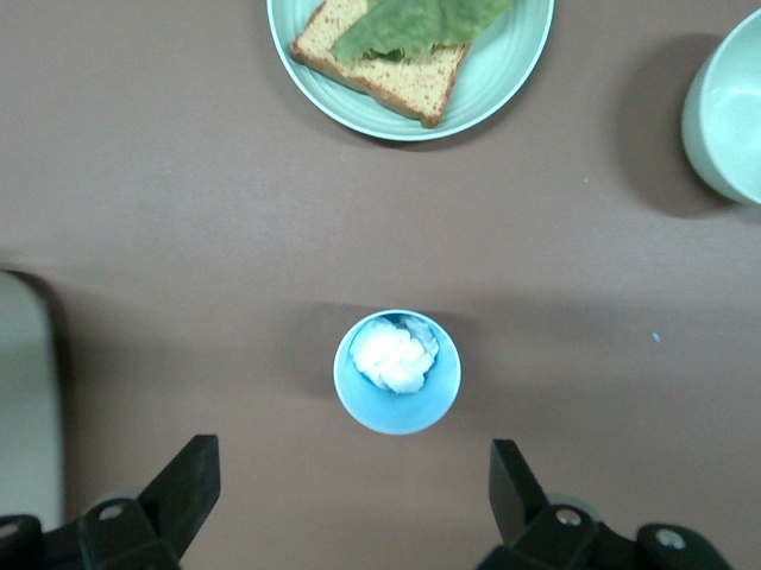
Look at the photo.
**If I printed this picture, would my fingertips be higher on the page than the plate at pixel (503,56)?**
No.

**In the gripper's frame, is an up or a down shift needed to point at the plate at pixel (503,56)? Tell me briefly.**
Go up.

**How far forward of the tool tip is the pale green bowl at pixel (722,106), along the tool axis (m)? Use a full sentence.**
The forward distance from the fingertips along the tool axis to the pale green bowl at pixel (722,106) is 0.182 m.

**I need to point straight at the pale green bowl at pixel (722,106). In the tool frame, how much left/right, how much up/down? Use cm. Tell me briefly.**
It's 25.4 cm to the right and 18.0 cm up.

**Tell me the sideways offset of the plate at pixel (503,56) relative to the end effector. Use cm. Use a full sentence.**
To be in line with the plate at pixel (503,56), the fingertips should slide 9.7 cm to the right.

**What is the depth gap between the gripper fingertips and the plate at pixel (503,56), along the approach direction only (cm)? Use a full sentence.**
Depth-wise, along the approach, the plate at pixel (503,56) lies in front of the fingers by 19.1 cm.

